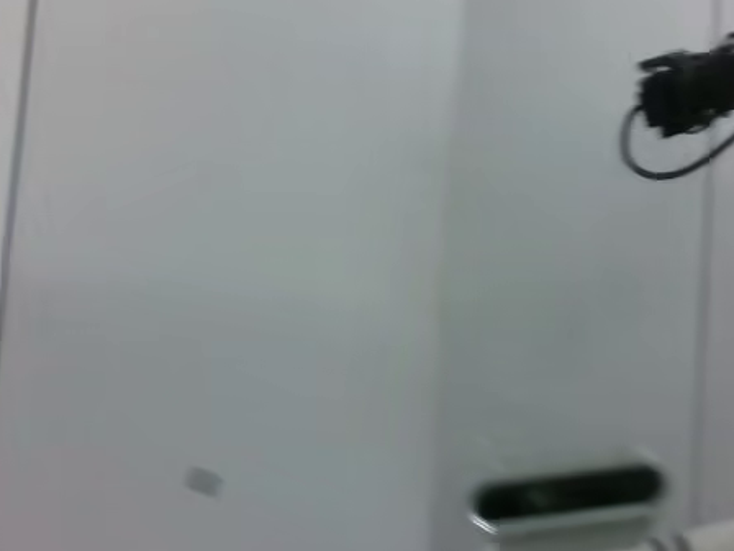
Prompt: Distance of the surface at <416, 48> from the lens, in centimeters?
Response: 82.5 centimeters.

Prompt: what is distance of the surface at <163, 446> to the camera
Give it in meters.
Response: 0.806 meters.

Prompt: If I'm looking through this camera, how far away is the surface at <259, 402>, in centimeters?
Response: 81.1 centimeters.

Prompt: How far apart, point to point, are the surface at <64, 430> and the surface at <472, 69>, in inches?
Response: 28.7 inches.

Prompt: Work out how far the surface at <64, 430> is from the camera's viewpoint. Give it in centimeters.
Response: 79.8 centimeters.

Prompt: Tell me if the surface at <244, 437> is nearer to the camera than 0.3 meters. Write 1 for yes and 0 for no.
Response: 0

